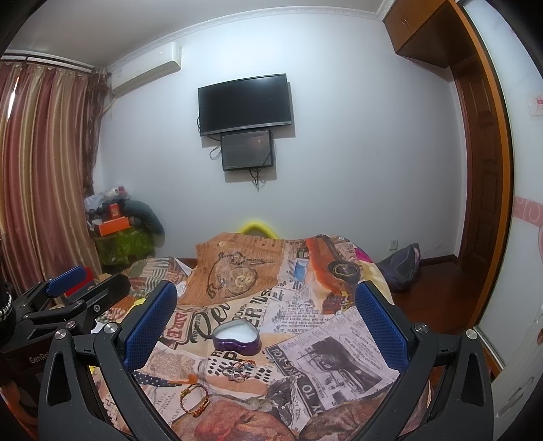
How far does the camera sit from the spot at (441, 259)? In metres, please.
1.556 m or so.
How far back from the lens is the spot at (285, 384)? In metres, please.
The camera is 0.265 m from the spot at (285, 384).
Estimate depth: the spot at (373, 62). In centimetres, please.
It's about 120.6 cm away.
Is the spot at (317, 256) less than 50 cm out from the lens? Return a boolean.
false
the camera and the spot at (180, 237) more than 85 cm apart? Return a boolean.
true
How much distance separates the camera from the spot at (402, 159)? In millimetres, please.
Looks like 1403 mm.
